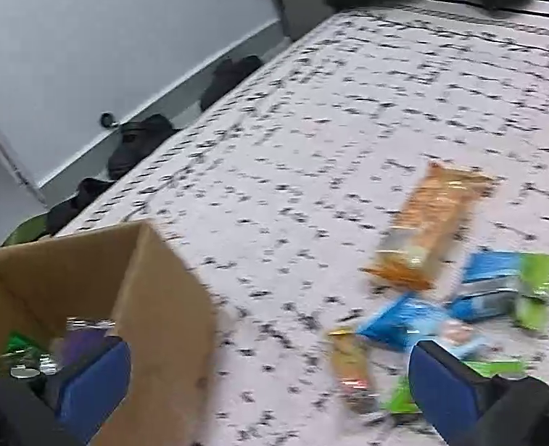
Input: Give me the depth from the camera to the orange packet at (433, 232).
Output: 32.1 cm
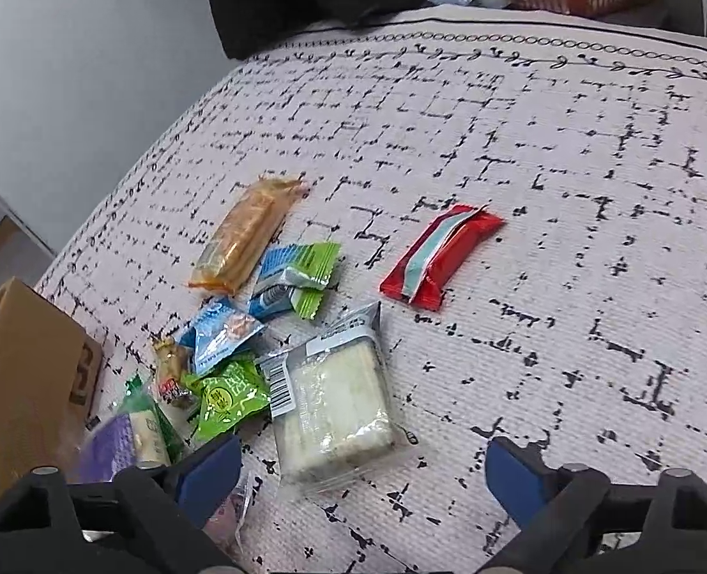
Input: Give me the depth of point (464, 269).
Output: 24.1 cm
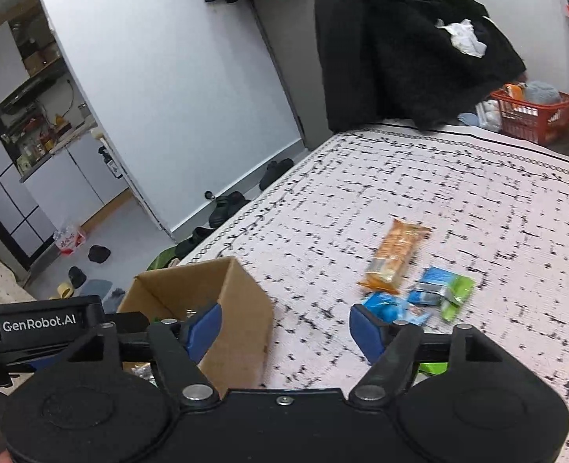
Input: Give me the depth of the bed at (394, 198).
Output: 39.7 cm
